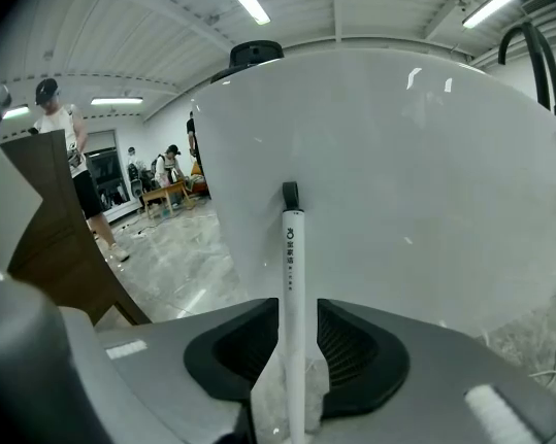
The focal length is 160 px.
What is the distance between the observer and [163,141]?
139.73 inches

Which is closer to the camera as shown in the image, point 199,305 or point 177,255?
point 199,305

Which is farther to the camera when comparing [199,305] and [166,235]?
[166,235]

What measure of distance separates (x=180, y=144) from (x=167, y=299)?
4.186 meters

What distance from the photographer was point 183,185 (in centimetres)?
227.7

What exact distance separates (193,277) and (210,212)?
122.4cm

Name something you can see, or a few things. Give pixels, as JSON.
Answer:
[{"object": "brush", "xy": [292, 293]}, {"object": "bathtub", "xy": [411, 192]}]

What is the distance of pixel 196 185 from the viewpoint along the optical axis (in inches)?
123.66

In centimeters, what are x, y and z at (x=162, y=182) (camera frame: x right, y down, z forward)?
(-191.3, -62.9, 227.3)

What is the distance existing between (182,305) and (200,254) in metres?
0.400

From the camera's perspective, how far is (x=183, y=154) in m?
3.563

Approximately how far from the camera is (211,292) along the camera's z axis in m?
0.641

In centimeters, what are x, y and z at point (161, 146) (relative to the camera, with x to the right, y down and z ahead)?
(-327.3, -203.6, 362.0)

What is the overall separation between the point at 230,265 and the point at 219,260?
108 millimetres

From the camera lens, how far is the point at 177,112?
316.3cm

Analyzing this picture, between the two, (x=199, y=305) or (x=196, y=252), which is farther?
(x=196, y=252)

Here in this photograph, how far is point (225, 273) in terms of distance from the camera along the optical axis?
74.2 cm

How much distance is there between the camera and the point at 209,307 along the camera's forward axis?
1.854 feet
